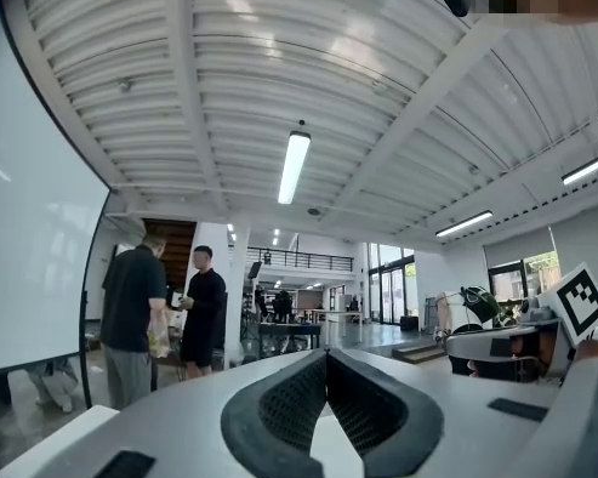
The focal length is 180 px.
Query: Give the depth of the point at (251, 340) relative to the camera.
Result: 314 centimeters
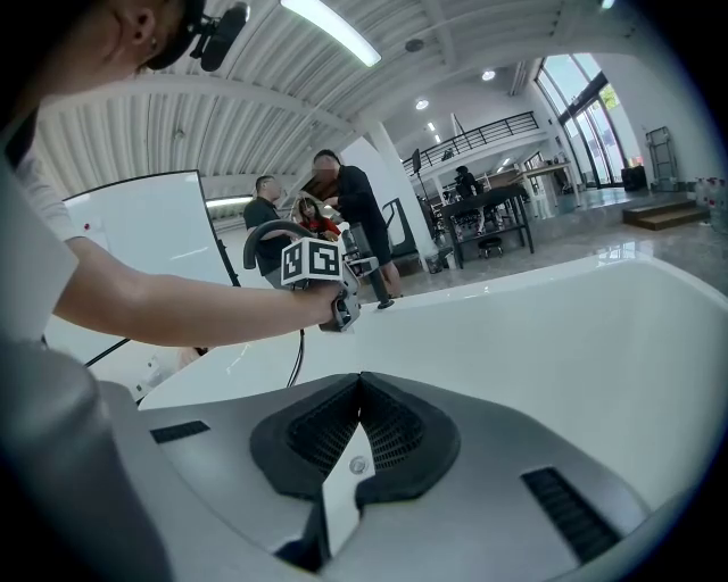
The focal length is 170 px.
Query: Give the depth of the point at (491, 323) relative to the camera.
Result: 28 centimeters
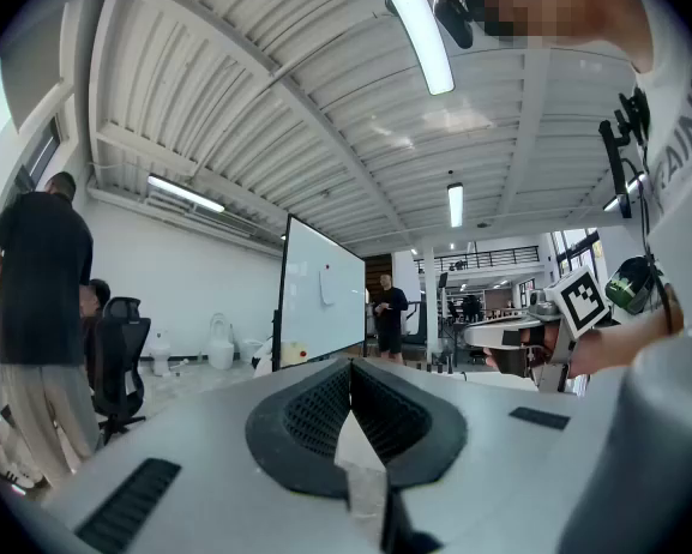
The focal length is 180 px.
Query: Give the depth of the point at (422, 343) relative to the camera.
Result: 407 centimeters
